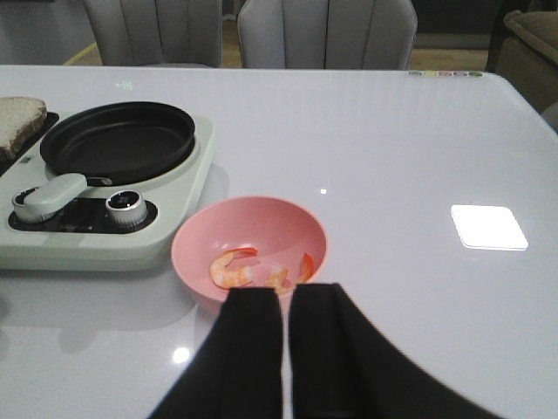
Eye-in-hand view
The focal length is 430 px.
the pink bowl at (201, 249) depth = 38 centimeters
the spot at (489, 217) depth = 48 centimeters
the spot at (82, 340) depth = 36 centimeters
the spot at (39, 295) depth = 40 centimeters
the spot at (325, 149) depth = 60 centimeters
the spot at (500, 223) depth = 47 centimeters
